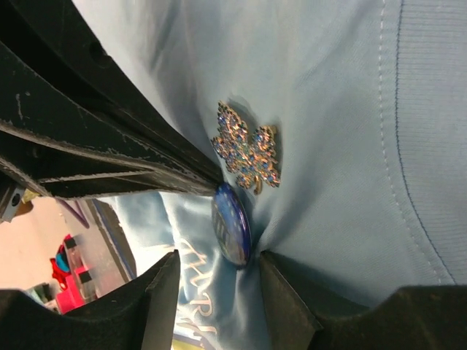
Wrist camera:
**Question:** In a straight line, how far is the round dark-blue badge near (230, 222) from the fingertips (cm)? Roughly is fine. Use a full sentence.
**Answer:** From the end effector fingertips to the round dark-blue badge near (230, 222) it is 2 centimetres.

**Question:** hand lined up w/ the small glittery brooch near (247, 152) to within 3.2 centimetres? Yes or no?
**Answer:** no

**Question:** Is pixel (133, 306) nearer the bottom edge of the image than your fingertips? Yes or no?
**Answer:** Yes.

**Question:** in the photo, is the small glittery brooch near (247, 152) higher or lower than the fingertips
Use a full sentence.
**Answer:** In the photo, the small glittery brooch near (247, 152) appears higher than the fingertips.

